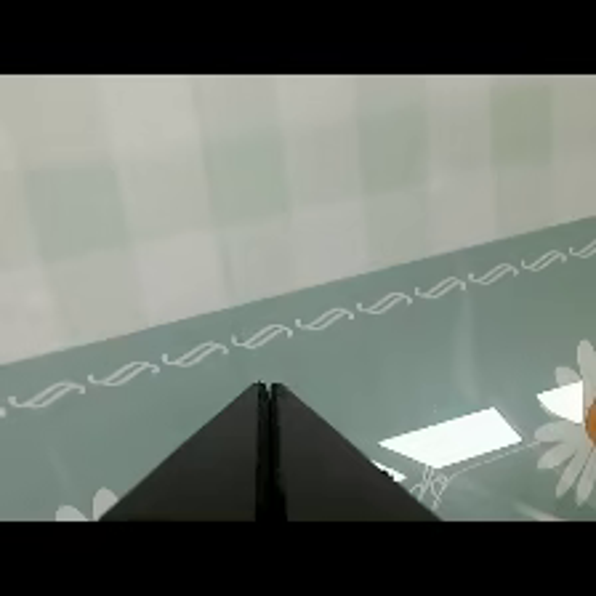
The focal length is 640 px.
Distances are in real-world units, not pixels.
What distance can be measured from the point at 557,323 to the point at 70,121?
29.5 cm

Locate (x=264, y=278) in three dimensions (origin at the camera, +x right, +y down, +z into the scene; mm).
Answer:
(-6, -15, 313)

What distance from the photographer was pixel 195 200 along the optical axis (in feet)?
0.957

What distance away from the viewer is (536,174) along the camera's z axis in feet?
1.159

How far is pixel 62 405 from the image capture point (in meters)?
0.294

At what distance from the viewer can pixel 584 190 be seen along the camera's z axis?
1.205ft

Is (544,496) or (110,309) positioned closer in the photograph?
(110,309)

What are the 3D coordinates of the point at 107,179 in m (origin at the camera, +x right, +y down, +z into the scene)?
(-0.074, -0.056, 0.276)

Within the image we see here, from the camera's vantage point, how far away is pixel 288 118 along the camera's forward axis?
0.297 meters

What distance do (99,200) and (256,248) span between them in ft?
0.249

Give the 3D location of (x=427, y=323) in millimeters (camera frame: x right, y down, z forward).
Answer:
(82, 8, 353)

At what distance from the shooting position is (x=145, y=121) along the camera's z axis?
276 millimetres

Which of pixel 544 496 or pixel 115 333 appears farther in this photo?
pixel 544 496

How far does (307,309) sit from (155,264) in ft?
0.265

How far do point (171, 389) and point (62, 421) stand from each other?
5.2 cm

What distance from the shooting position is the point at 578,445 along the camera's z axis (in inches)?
16.37

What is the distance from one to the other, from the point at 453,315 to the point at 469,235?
0.045 m

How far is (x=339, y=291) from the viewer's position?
1.080ft

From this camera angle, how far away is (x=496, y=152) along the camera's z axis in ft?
1.118

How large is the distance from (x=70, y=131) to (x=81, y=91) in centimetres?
1.7

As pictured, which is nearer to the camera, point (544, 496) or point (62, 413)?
point (62, 413)
